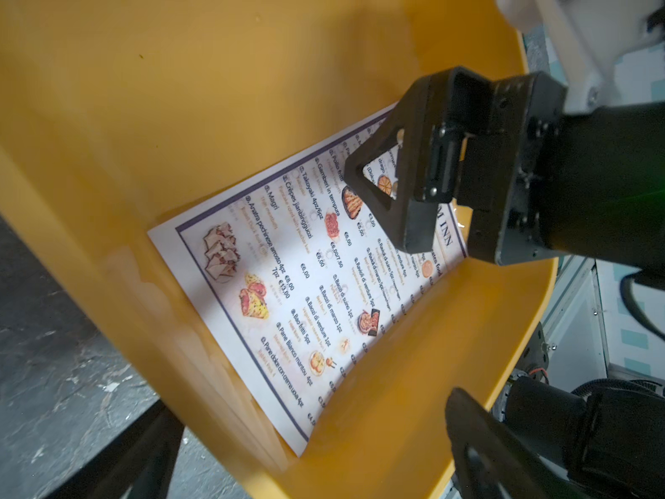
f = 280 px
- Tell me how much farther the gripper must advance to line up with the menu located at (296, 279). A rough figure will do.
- Around 8 centimeters to go.
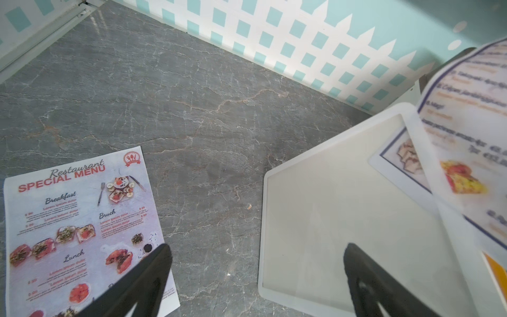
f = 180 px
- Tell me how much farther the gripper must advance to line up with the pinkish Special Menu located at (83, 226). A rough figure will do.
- Around 9 centimeters to go.
